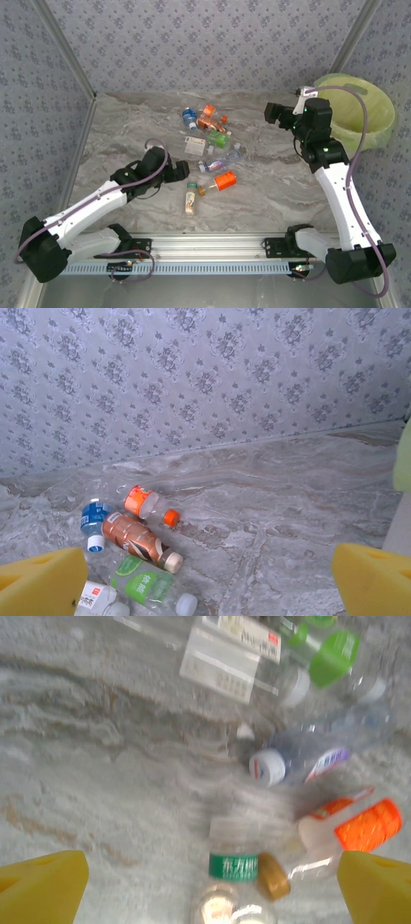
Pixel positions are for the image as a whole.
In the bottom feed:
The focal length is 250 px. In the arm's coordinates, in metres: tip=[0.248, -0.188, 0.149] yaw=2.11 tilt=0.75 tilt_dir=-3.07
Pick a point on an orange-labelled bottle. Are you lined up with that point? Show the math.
Orange-labelled bottle: pixel (366, 824)
Where the gripper would land if lowered straight down: (151, 840)
Gap right in the image ~ 0.182 m
Gap up in the image ~ 0.014 m
Image right, in the arm's axes = (cos(yaw), sin(yaw)) = (cos(2.11), sin(2.11)) = (-0.513, 0.858)
Image up, in the arm's axes = (-sin(yaw), cos(yaw)) = (-0.858, -0.513)
Move = gap right * image right + gap up * image up = 0.182 * (-0.513, 0.858) + 0.014 * (-0.858, -0.513) = (-0.105, 0.149) m
New position = tip + move = (0.248, -0.188) + (-0.105, 0.149) = (0.143, -0.039) m
Length of the move = sqrt((-0.105)**2 + 0.149**2) = 0.182 m
Lined up (within 0.02 m)? 0.182 >= 0.02, so no
